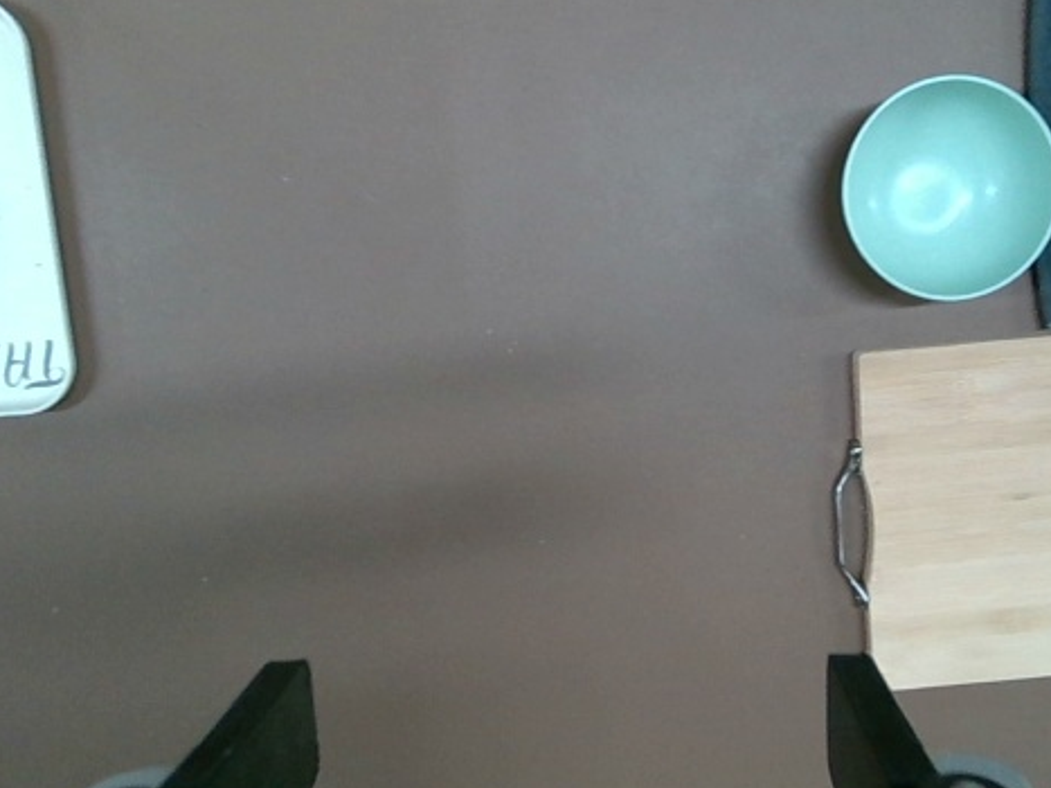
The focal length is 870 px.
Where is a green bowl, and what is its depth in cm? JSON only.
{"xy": [953, 181], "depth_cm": 55.6}
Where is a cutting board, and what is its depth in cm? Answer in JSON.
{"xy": [1043, 507], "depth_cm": 58.4}
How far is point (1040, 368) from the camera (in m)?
0.57
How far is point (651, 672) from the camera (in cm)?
60.2
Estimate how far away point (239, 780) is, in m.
0.12
